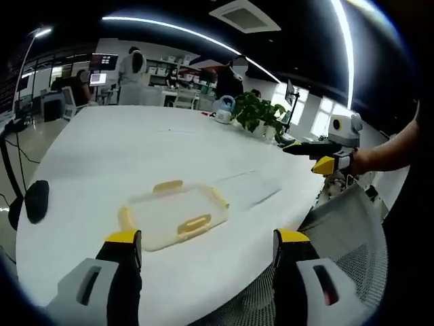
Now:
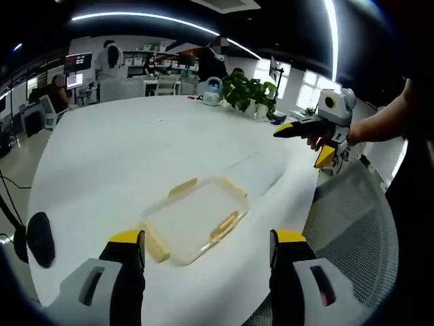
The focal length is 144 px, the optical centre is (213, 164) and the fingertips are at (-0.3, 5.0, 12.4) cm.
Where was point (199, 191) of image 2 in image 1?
[184, 194]
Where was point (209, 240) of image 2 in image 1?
[177, 235]
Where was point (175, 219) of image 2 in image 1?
[153, 212]
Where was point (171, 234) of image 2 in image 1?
[146, 222]
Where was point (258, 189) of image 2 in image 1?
[241, 203]
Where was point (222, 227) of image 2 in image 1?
[190, 225]
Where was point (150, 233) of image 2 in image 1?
[128, 217]
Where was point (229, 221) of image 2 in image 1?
[199, 221]
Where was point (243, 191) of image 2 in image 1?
[225, 201]
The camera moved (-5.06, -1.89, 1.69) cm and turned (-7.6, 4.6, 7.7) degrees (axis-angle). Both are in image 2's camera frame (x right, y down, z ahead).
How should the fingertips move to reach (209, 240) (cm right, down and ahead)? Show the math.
Same point in image 1: (177, 235)
Lens distortion: too large to triangulate
Depth by eye ≈ 18.5 cm
Right of the camera ≈ -0.5 cm
Down from the camera ≈ 10.9 cm
Offset = (right, down, depth) - fingertips = (-0.5, 10.9, 18.5) - (-0.3, 5.0, 12.4) = (-0.2, 5.9, 6.1) cm
Between the fingers? no
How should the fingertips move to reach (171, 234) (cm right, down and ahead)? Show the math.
Same point in image 1: (146, 222)
Lens distortion: too large to triangulate
Depth by eye ≈ 18.4 cm
Right of the camera ≈ -6.1 cm
Down from the camera ≈ 10.1 cm
Offset = (right, down, depth) - fingertips = (-6.1, 10.1, 18.4) - (-0.3, 5.0, 12.4) = (-5.8, 5.1, 6.0) cm
Between the fingers? no
